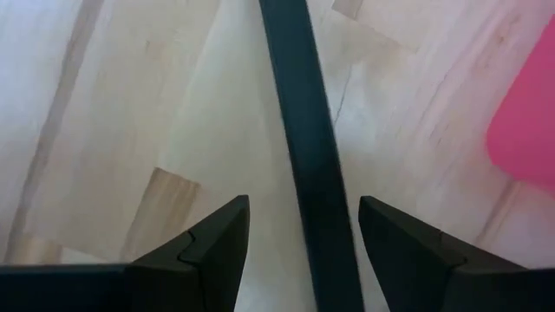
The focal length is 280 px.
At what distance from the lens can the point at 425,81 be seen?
12.4 cm

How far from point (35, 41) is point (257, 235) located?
0.389 feet

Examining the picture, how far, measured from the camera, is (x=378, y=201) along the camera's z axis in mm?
100

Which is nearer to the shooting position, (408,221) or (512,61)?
(408,221)

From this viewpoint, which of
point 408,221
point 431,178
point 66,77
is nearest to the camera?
point 408,221

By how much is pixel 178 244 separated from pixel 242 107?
6.7 centimetres

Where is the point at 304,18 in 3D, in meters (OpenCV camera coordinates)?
(0.010, -0.058, 0.115)

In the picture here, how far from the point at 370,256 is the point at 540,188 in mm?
107

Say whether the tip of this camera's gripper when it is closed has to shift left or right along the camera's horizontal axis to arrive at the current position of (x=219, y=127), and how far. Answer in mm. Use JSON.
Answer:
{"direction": "left", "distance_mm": 36}

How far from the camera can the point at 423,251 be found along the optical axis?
67 millimetres

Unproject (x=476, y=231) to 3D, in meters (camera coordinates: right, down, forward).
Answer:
(0.098, 0.036, 0.138)

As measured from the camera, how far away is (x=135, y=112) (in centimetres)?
11.5

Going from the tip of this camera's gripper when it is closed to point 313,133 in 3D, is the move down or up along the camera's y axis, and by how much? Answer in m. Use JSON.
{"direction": "up", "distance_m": 0.030}

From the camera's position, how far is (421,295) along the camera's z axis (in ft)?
0.222

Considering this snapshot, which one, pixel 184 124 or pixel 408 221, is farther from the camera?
pixel 184 124

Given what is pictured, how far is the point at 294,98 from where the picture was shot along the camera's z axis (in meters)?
0.119

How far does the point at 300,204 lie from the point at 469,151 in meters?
0.084

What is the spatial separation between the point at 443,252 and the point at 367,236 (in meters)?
0.037

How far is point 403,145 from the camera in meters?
0.128

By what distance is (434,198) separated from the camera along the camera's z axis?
13.3 cm

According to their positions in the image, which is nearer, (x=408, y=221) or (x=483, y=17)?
(x=408, y=221)

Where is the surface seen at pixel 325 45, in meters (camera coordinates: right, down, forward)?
(0.019, -0.048, 0.118)

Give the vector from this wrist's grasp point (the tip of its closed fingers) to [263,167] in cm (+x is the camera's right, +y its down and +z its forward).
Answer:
(-1.8, -1.5, 1.4)

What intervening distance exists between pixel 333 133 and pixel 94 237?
0.374ft

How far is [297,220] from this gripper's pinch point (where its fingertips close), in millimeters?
22

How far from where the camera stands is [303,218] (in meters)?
0.126

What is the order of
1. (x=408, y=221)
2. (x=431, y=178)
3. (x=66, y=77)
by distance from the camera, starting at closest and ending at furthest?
(x=408, y=221) < (x=66, y=77) < (x=431, y=178)
